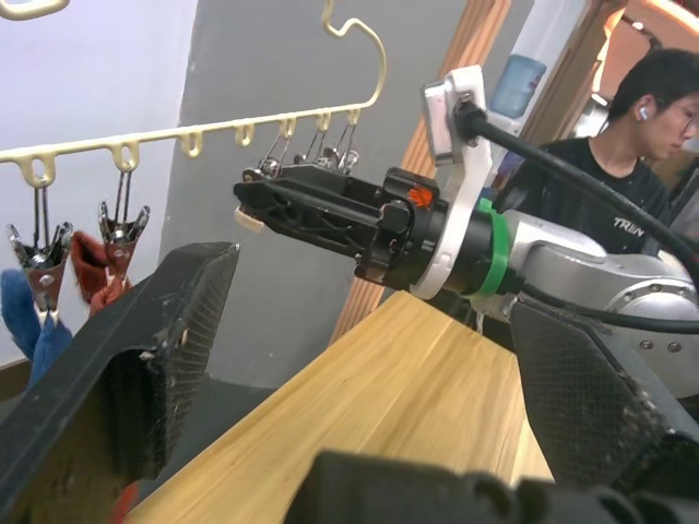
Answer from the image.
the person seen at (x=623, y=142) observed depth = 92.1 cm
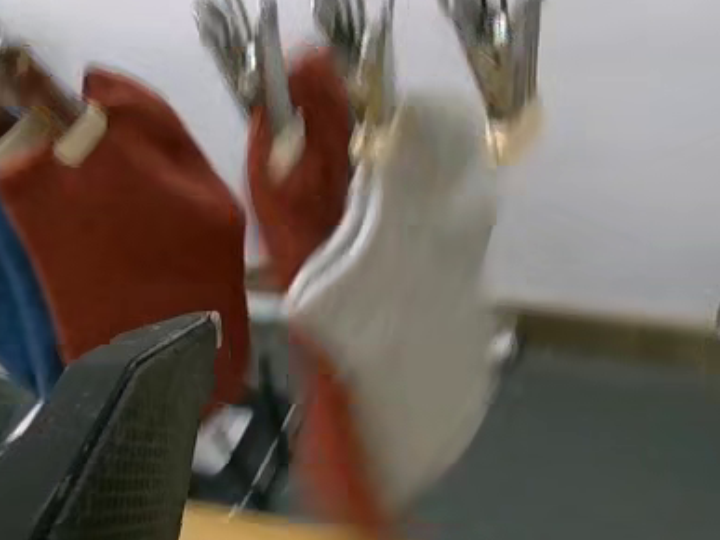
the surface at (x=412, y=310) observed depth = 27.4 cm
